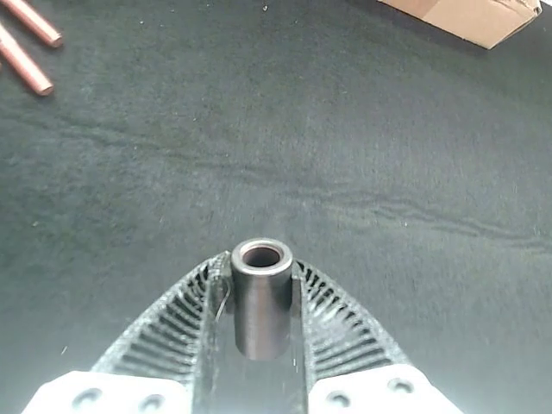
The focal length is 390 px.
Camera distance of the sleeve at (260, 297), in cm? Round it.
12 cm

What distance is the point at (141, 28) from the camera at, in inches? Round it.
10 in

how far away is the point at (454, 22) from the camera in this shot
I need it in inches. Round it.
15 in

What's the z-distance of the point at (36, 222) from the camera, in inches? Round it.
8 in

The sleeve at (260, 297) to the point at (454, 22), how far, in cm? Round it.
38 cm

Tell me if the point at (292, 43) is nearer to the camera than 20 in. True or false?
true

